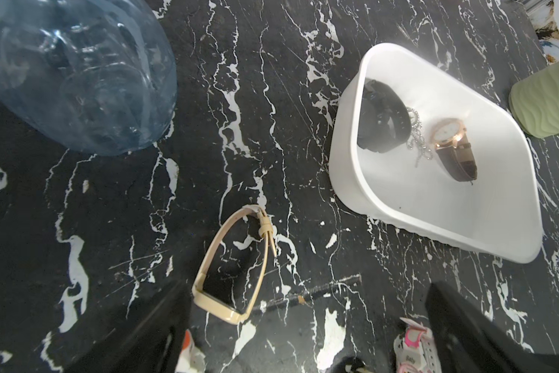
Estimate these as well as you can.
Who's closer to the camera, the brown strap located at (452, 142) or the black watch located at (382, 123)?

the black watch

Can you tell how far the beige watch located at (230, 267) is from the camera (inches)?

7.7 in

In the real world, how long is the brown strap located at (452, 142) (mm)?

75 mm

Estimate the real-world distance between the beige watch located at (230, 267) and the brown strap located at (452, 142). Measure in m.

0.270 m

